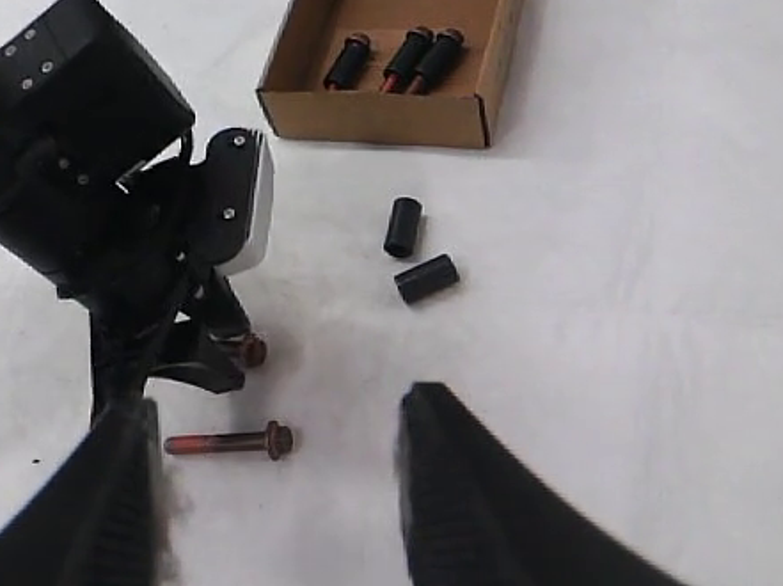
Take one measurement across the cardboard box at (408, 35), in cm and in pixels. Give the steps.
True size ≈ 15.5 cm
Endpoints: (281, 31), (514, 40)
Apparent size = √((514 − 281)² + (40 − 31)²) = 233 px
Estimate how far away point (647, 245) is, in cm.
48.0
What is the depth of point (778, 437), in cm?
40.6
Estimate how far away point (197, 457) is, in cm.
48.5
